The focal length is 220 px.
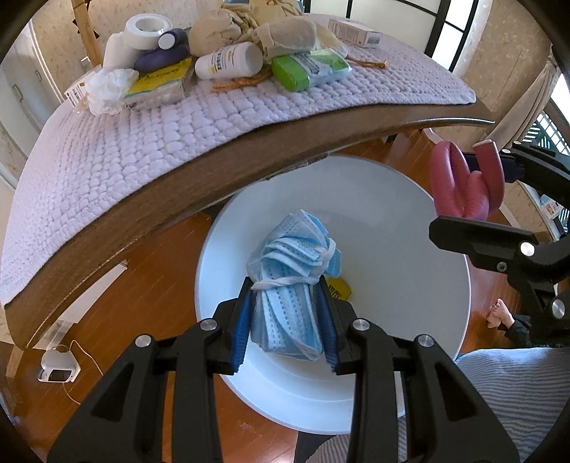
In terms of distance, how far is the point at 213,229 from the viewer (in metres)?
0.187

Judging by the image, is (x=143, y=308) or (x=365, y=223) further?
(x=143, y=308)

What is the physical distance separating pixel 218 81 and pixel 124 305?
3.665 feet

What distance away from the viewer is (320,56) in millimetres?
134

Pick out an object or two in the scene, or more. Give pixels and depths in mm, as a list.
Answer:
- white round bin (409, 320): 248 mm
- white bottle (227, 60): 122 mm
- lilac quilted mat (160, 142): 119 mm

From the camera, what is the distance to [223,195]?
11.4cm

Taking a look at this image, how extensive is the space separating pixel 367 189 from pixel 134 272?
3.621 feet

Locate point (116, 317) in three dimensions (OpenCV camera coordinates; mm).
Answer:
(-838, 428, 806)

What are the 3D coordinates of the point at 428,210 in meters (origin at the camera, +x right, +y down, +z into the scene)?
(0.172, -0.026, 0.217)

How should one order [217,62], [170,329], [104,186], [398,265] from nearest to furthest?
[104,186], [217,62], [398,265], [170,329]

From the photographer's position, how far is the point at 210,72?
13.6cm

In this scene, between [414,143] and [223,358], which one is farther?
[414,143]

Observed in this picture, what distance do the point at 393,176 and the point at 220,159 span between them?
0.199 m

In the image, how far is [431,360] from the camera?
0.053 metres

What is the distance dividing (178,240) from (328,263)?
1.027 metres

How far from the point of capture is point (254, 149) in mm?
120

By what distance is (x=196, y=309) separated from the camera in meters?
0.158

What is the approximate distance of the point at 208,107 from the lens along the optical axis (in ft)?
0.441
